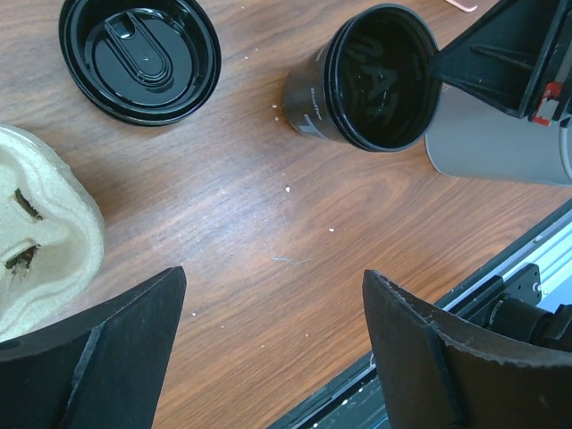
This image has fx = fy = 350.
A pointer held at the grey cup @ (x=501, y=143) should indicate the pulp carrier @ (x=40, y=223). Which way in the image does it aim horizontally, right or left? left
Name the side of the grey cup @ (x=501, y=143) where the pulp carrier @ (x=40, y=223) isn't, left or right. right
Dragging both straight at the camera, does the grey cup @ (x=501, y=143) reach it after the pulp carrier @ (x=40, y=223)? yes
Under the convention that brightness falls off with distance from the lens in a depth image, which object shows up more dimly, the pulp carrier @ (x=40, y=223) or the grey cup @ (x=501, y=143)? the grey cup
